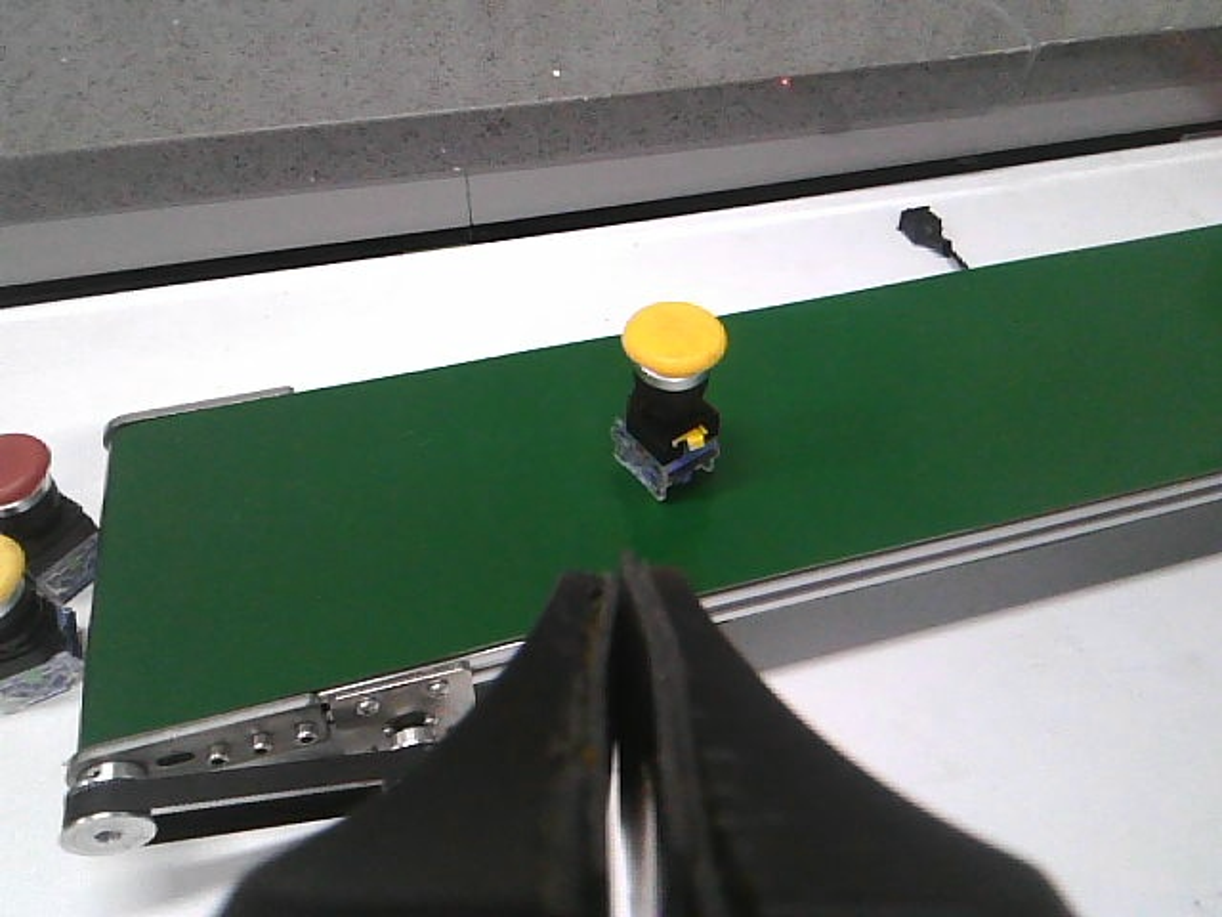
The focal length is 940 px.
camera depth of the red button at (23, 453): 390 millimetres.
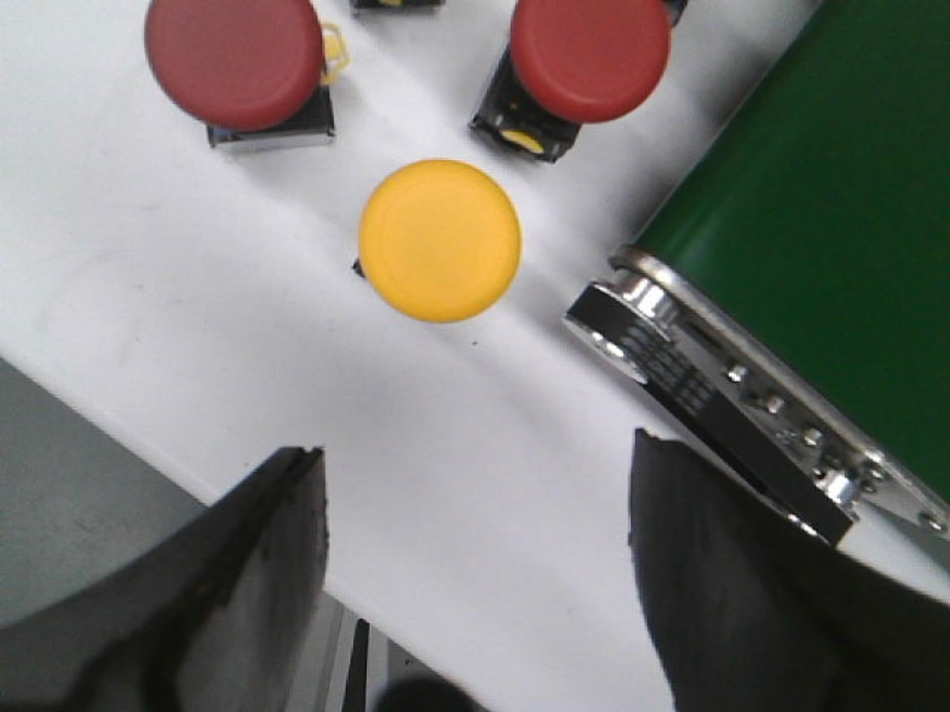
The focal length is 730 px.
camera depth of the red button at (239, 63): 163 millimetres.
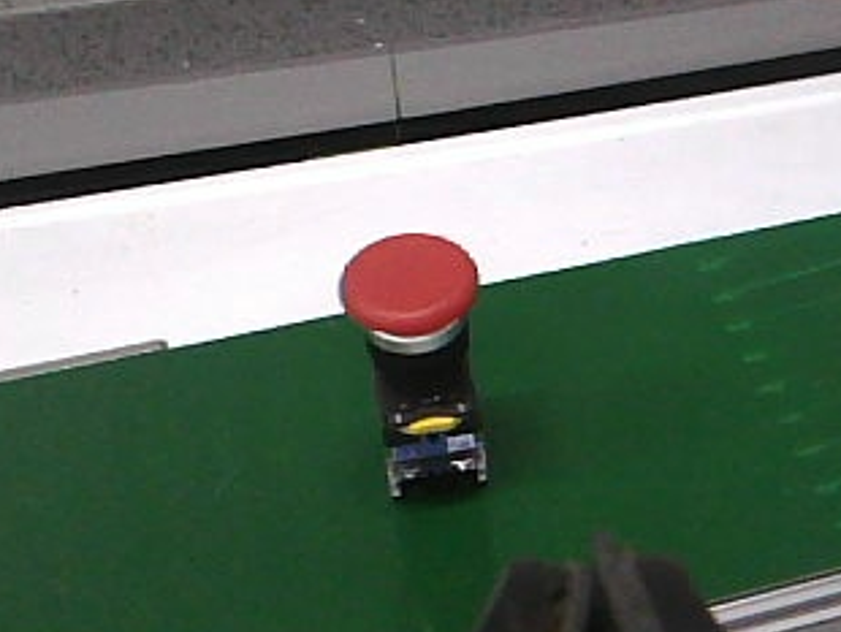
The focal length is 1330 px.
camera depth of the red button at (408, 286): 360 millimetres.
